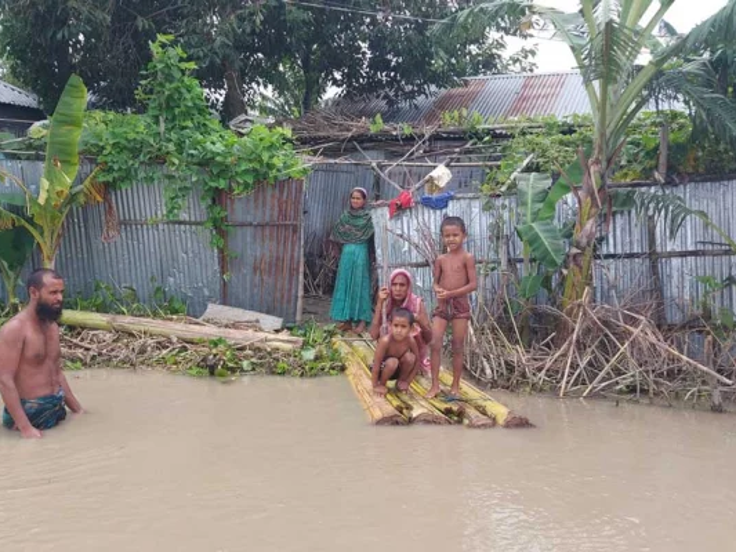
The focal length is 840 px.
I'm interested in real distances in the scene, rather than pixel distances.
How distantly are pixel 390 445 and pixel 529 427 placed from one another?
1.23m

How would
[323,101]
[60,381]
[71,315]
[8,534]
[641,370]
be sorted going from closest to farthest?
[8,534], [60,381], [641,370], [71,315], [323,101]

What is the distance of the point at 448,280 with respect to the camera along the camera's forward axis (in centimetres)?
714

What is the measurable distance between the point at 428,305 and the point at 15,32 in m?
9.90

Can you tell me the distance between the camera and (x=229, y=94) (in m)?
15.7

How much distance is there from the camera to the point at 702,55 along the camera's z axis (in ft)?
27.4

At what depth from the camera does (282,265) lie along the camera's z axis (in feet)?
32.3

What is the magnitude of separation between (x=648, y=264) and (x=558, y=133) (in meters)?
2.76

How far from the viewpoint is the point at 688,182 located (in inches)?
332

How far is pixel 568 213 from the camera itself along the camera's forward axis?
873 centimetres

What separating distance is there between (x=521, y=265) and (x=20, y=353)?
16.9 feet

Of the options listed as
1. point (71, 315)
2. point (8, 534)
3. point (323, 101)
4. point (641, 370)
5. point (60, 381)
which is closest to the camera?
point (8, 534)

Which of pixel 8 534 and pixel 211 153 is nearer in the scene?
pixel 8 534

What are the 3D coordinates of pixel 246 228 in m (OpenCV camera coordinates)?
(-1.43, -0.56, 9.82)

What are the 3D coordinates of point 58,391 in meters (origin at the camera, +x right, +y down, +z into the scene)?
(-2.23, 0.83, 5.95)

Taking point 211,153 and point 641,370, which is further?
point 211,153

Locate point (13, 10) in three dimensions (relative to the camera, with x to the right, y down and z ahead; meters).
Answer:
(-5.91, -4.43, 13.68)

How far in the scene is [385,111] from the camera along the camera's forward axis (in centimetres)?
1701

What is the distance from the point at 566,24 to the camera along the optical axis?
796 centimetres

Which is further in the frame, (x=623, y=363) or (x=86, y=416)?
(x=623, y=363)

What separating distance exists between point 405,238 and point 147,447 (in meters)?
4.44

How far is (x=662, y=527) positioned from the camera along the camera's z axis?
4.48 m

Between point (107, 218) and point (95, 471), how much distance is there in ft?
17.7
